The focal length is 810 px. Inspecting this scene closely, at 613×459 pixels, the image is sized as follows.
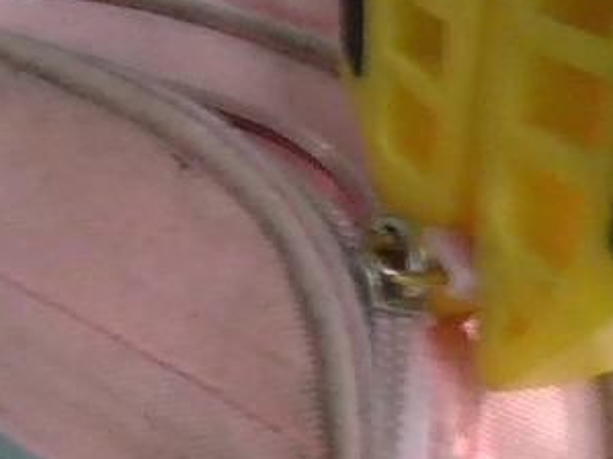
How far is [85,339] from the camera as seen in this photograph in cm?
11.1

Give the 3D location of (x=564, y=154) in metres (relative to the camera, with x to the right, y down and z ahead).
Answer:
(0.024, -0.007, 0.078)

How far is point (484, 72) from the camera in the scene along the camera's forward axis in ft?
0.284

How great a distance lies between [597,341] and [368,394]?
2.7cm

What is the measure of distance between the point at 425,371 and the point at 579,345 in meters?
0.021

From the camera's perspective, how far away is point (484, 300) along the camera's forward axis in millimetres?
98

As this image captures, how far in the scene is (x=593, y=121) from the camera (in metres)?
0.076

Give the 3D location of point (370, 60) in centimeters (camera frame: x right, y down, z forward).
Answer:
(0.8, -2.1, 10.1)

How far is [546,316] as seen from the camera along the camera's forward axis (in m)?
0.089

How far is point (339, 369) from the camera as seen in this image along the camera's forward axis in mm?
97

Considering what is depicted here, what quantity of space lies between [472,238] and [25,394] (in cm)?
6.4

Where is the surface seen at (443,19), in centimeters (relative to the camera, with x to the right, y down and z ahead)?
(1.4, -2.2, 8.8)

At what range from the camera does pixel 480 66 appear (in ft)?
0.283

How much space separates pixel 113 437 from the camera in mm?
105

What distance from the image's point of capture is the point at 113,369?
0.354 ft
